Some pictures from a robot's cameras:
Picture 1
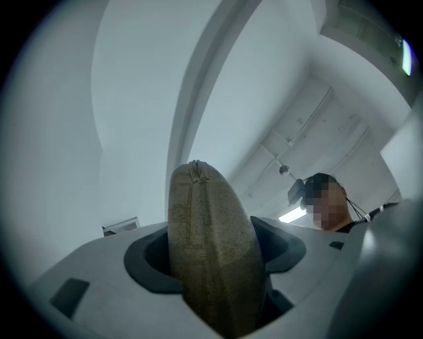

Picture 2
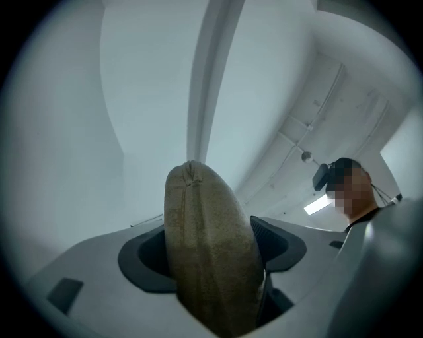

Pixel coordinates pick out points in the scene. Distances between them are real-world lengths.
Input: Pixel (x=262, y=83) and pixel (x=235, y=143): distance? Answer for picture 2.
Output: Roughly 0.72 m.
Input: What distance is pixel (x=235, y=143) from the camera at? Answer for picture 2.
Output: The camera is 1.22 m from pixel (x=235, y=143).
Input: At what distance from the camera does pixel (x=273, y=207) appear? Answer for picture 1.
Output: Depth: 2.28 m.
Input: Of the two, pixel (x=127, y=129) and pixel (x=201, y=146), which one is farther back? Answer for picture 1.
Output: Pixel (x=201, y=146), by depth.
